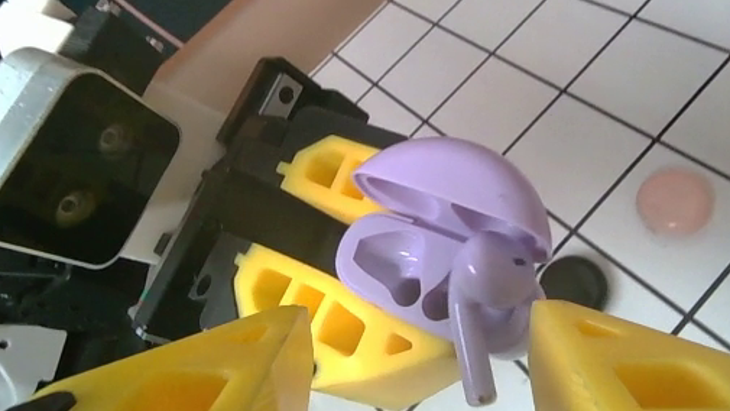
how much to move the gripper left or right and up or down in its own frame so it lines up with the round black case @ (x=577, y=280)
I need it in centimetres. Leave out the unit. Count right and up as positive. (11.7, -20.7)
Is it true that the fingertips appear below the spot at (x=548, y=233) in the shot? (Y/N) Y
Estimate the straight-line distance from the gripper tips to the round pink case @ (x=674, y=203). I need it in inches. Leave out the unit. 14.0
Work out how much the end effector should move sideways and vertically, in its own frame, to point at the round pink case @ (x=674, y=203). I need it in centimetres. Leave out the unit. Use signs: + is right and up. (18.3, -15.6)
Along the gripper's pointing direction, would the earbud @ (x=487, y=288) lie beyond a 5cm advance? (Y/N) N
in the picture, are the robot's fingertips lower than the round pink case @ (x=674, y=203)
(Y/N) Y
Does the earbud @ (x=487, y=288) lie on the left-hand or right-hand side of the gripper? right
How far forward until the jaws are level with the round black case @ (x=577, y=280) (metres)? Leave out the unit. 0.243
